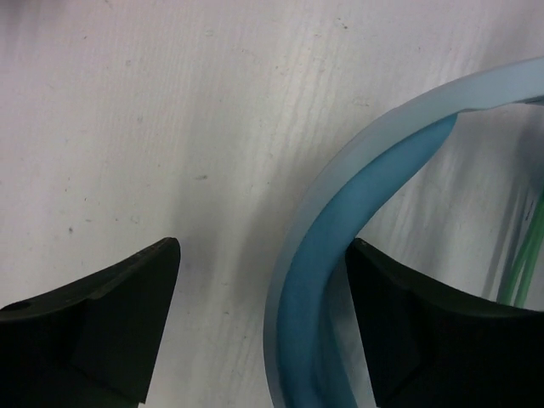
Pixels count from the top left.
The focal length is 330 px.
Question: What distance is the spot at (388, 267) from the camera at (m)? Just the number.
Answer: 0.103

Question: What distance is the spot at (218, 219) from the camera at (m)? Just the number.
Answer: 0.156

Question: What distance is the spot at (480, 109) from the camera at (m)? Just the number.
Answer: 0.086

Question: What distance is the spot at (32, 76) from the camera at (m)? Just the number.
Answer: 0.157

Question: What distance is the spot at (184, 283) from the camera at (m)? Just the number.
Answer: 0.161

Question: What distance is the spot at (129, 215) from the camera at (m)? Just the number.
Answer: 0.160

